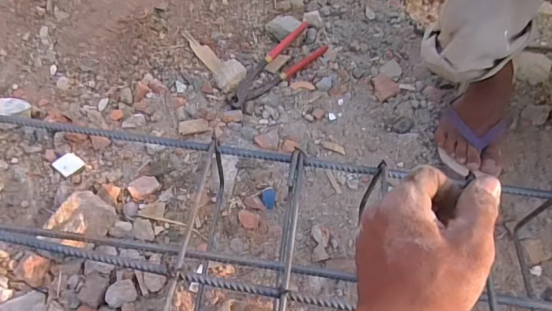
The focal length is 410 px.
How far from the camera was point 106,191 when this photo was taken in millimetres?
621

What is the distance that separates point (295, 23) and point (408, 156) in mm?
327

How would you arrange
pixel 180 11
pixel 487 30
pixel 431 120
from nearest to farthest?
pixel 487 30, pixel 431 120, pixel 180 11

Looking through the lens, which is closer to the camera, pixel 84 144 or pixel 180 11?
pixel 84 144

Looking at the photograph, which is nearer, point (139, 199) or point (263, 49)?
point (139, 199)

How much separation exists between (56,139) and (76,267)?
0.217 metres

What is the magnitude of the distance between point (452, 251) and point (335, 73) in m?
0.566

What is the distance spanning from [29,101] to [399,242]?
69.3 cm

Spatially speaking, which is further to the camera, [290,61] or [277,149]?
[290,61]

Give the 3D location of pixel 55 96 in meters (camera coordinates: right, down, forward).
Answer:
(-0.390, -0.104, 0.714)

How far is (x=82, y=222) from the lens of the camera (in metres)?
0.562

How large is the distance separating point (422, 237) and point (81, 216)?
484mm

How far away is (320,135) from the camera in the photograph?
70.0cm

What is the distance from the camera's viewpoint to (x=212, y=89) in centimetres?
72.5

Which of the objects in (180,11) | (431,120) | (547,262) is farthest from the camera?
(180,11)

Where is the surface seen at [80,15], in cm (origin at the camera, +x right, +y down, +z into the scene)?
(-38.2, -27.5, 79.0)

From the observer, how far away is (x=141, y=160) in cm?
66.3

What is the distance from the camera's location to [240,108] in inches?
28.03

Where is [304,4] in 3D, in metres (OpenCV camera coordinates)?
(0.059, -0.312, 0.841)

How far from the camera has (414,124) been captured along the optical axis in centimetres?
71.5

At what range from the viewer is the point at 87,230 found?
1.845 ft

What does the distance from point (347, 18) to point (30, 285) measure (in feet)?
2.393

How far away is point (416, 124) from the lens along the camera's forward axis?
2.349 ft
